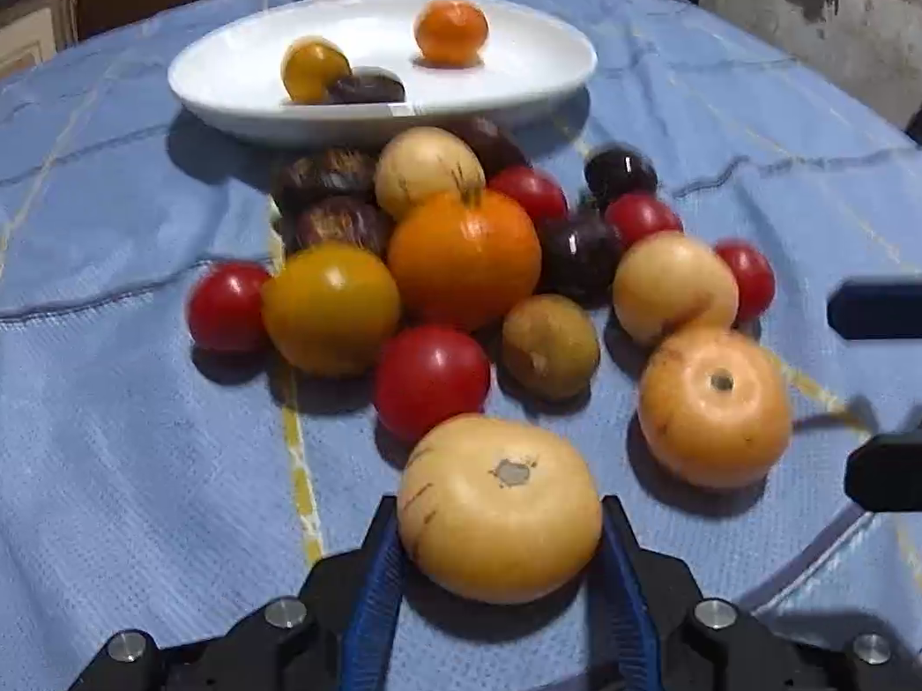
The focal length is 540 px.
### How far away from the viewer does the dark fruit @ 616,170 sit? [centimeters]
21.1

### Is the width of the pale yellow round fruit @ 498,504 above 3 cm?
yes

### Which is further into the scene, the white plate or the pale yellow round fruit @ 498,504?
white plate

